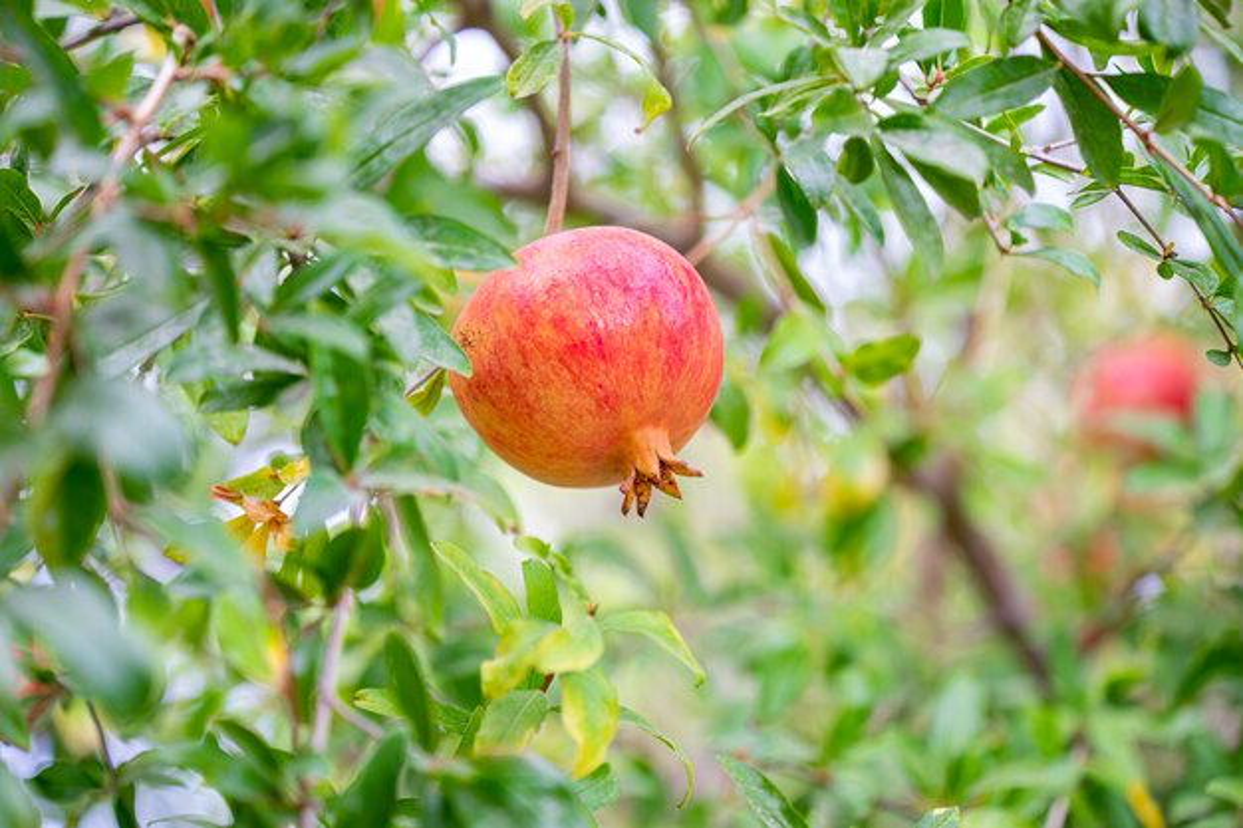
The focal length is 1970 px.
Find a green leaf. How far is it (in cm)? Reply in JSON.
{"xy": [415, 126], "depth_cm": 58.3}
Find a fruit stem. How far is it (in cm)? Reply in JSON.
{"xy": [560, 138], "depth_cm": 68.0}
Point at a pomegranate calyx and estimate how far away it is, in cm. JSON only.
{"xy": [654, 481], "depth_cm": 63.7}
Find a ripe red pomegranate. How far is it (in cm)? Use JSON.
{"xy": [592, 362], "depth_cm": 61.2}
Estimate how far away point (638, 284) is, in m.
0.619
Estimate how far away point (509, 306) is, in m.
0.619
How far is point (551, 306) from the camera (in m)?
0.613
